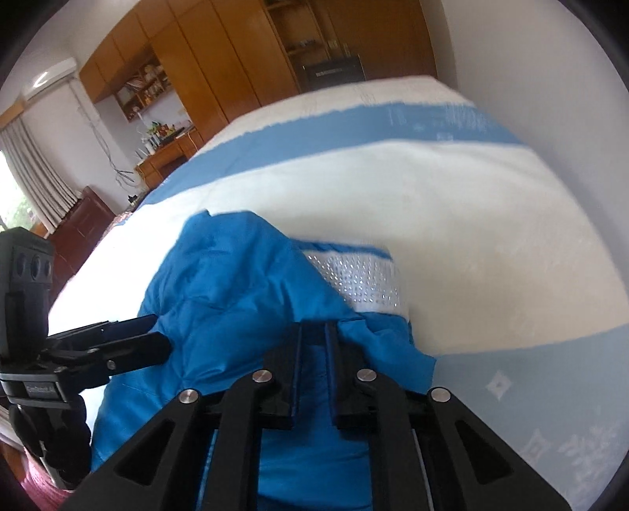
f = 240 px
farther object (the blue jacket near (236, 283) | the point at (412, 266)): The point at (412, 266)
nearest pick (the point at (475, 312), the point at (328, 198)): The point at (475, 312)
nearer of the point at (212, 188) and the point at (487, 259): The point at (487, 259)
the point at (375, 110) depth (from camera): 48.4 cm
